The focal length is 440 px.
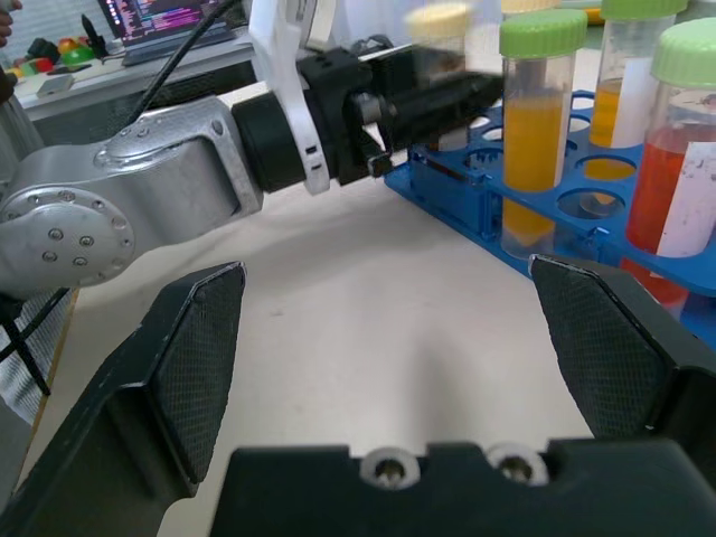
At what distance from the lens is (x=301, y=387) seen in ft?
0.65

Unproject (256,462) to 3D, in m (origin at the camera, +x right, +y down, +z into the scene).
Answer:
(-0.011, 0.022, 0.050)

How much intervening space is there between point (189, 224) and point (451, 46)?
0.522 feet

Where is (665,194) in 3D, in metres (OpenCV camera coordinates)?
(0.108, -0.026, 0.150)

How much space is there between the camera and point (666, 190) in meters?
0.15

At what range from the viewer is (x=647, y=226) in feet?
0.53

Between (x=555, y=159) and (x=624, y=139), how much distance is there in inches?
2.16

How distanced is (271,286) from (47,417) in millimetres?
128

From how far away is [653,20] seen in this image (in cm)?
19.9

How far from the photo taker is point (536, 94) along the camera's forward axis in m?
0.19

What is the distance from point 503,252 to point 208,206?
15.6 centimetres

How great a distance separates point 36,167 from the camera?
19.7 centimetres

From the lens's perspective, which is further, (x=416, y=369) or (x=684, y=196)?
(x=416, y=369)

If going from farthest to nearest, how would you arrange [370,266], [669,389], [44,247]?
[370,266] → [44,247] → [669,389]

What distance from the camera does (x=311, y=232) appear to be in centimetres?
30.3

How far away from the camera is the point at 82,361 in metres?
0.24

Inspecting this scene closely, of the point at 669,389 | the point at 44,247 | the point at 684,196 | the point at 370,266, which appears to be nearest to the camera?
the point at 669,389

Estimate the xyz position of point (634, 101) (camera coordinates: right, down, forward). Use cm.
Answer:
(14.2, -8.4, 21.8)

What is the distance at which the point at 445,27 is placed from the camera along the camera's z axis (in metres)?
0.22

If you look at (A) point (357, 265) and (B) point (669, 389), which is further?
(A) point (357, 265)

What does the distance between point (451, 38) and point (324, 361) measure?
0.17 m

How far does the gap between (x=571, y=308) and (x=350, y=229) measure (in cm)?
21.5

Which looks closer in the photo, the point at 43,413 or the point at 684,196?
the point at 684,196
